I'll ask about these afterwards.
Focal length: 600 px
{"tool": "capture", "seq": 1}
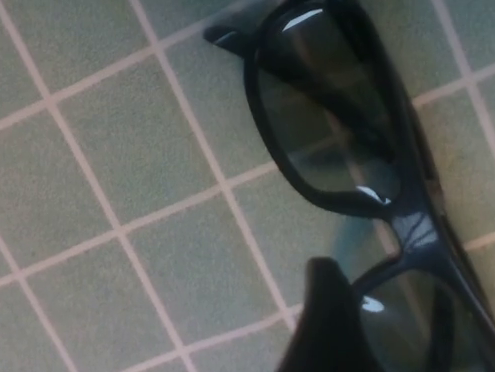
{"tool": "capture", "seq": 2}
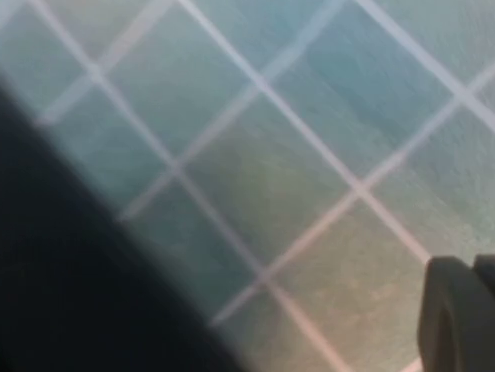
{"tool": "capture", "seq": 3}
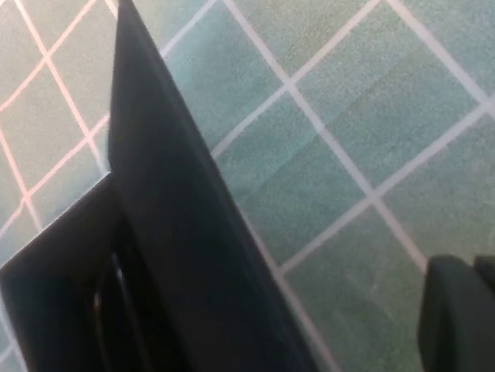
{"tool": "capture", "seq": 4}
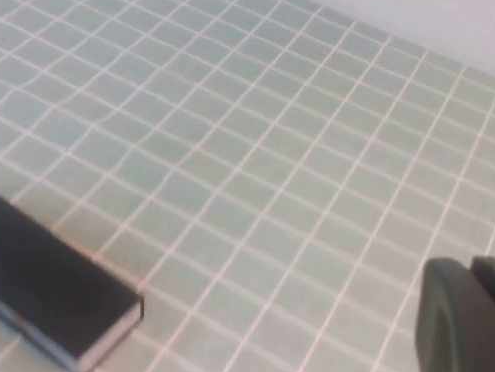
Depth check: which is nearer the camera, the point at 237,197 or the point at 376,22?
the point at 237,197
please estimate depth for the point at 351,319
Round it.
approximately 19 inches
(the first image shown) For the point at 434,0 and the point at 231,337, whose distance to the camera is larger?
the point at 231,337
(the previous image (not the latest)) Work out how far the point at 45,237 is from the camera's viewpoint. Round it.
approximately 8 inches
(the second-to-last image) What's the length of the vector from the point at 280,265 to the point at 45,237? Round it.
approximately 3 inches
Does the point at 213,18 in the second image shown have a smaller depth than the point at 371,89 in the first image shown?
no
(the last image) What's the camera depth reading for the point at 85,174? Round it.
approximately 21 inches
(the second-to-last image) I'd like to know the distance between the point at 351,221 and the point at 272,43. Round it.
approximately 3 inches
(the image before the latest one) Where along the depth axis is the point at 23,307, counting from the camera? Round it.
approximately 8 inches
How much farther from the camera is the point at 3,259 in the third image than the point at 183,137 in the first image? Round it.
3 inches
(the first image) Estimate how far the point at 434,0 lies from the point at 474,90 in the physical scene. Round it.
approximately 1 inch
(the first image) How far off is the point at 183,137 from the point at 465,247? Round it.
approximately 4 inches
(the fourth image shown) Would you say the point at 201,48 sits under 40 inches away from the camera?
yes
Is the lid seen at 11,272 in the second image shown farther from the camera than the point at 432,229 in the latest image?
no
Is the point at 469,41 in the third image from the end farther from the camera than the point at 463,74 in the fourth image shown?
no
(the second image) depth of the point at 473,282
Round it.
approximately 4 inches
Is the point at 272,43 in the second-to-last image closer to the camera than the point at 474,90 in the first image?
no
